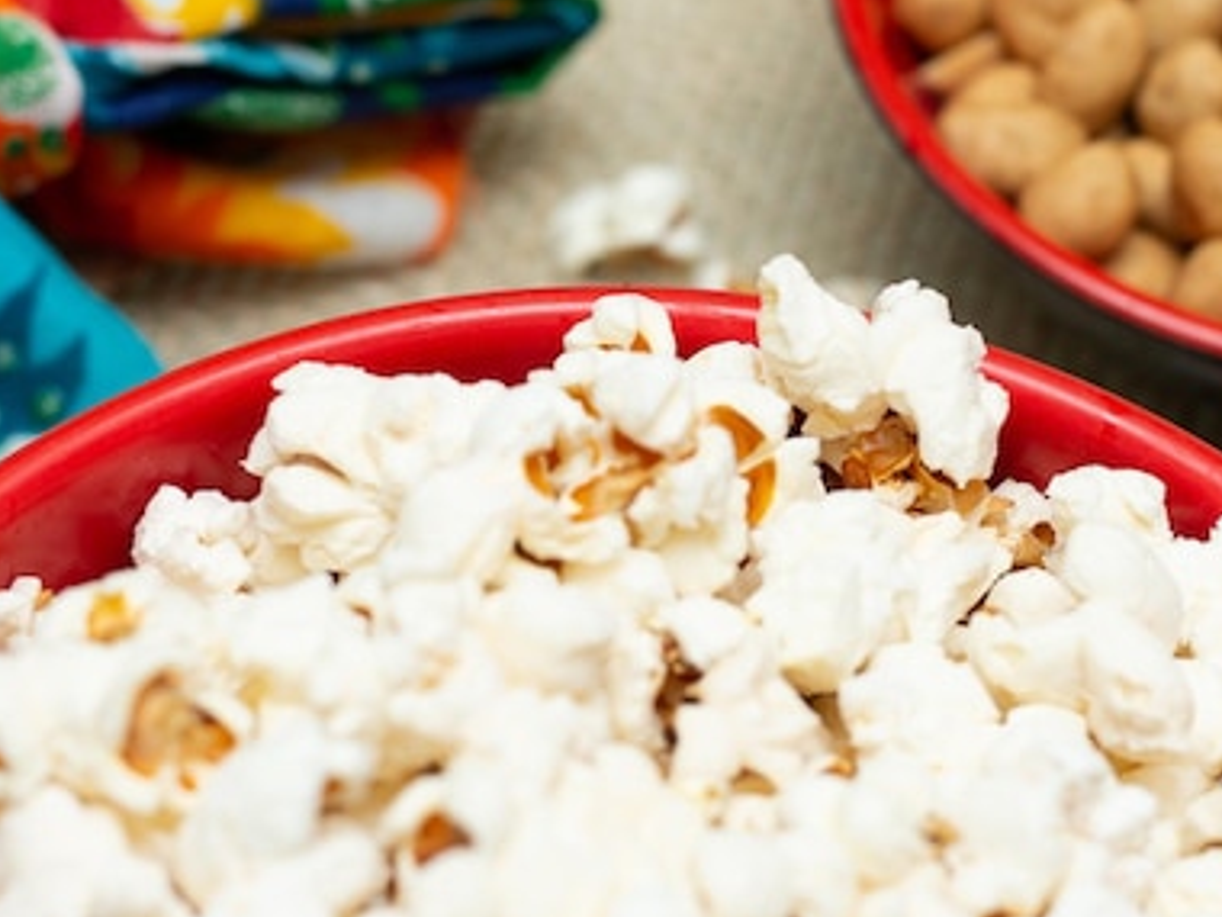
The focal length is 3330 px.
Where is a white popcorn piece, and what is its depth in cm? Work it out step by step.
Location: (628, 220)
Edges: (551, 233), (689, 210)
Span in the image = sqrt((689 - 551)^2 + (233 - 210)^2) = 140 px
Physical span: about 2.0 cm
Distance from the camera = focal length * physical span / span in the image = 3330 * 2.0 / 140 = 47.6 cm
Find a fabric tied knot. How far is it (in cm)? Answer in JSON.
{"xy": [1, 91], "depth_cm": 44.5}
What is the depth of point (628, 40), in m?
0.515
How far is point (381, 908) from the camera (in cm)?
31.2
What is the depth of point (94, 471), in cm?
35.6
